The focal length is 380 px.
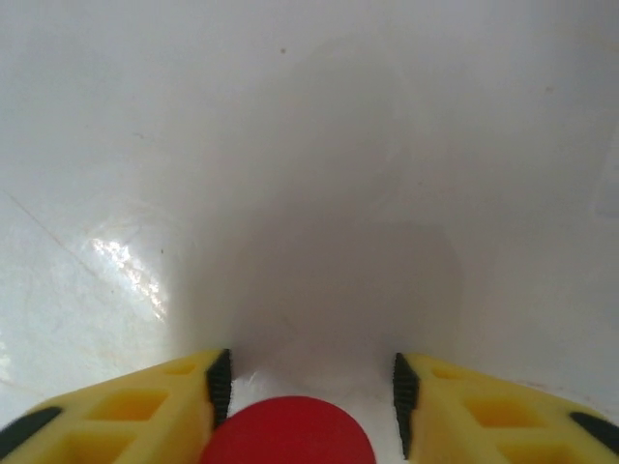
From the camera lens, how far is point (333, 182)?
0.264 feet

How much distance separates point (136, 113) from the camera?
7.7 cm

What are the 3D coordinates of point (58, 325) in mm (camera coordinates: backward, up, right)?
(-92, -23, -61)

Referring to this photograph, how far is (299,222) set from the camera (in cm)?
8.3

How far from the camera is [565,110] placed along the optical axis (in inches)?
2.95

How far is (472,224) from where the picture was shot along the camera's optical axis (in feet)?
0.270

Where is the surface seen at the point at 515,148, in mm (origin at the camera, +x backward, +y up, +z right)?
(-77, 17, 43)

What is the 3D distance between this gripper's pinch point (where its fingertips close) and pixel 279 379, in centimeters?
0.9

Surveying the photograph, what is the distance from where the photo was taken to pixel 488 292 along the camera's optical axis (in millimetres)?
87

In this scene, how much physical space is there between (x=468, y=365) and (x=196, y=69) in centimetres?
9.1

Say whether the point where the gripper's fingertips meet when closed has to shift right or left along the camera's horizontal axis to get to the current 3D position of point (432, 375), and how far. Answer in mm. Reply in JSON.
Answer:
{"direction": "right", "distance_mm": 24}

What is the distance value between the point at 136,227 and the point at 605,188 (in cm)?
10.1

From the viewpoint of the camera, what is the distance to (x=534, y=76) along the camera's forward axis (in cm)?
7.3

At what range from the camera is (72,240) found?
0.086m

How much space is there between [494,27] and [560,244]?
0.157 ft

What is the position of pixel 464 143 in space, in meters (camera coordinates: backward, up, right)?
(-0.077, 0.018, 0.032)

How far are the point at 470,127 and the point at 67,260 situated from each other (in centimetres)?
9.3

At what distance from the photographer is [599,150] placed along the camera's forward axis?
77mm

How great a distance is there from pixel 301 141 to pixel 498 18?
43 mm

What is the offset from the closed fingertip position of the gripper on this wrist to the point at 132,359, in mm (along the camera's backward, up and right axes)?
(-1, 2, -45)

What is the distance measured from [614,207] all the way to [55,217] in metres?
0.122
